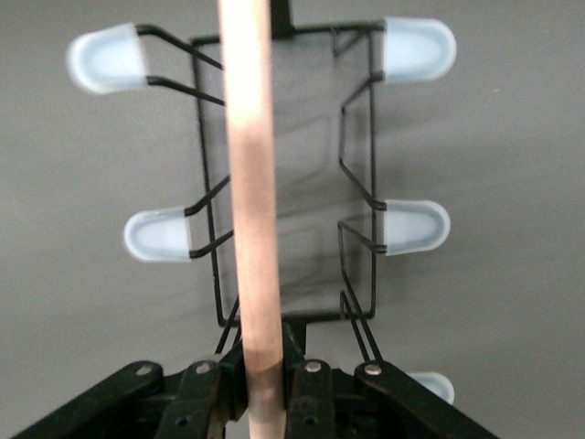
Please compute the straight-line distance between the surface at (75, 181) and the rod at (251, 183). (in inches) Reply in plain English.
Straight-line distance, the surface at (75, 181) to the rod at (251, 183): 9.6 inches.
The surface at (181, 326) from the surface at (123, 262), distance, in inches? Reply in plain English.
The segment joining the surface at (181, 326) and the surface at (123, 262) has a length of 3.0 inches.
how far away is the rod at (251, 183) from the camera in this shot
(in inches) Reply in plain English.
In camera coordinates, the rod at (251, 183) has a depth of 4.1 inches.
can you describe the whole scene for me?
a black wire rack with pale, translucent rounded tips on its prongs sits against a plain grey surface. a light wooden-looking rod runs up through the view in front of it, and dark gripper parts with screws show at the bottom.
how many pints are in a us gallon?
8 pints
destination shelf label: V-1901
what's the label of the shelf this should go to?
the shelf label is V-1901.
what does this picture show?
it shows a light wooden-looking rod in front of a black wire rack with pale capped prongs, with a black gripper at the bottom edge.
